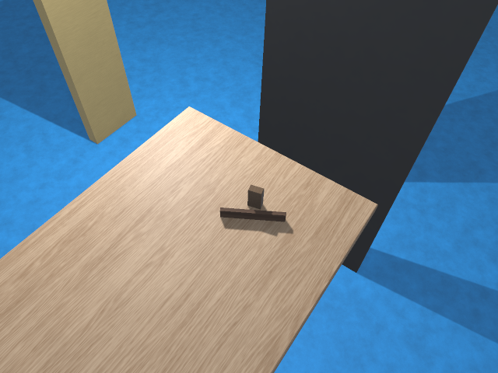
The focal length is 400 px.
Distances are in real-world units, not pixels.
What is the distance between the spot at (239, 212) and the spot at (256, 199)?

About 1.7 inches.

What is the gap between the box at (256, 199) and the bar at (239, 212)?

About 0.7 inches.

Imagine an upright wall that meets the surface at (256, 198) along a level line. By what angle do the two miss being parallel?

About 0 degrees.

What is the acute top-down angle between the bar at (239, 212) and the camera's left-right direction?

About 4 degrees.

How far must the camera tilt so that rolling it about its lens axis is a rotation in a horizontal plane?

About 38 degrees.

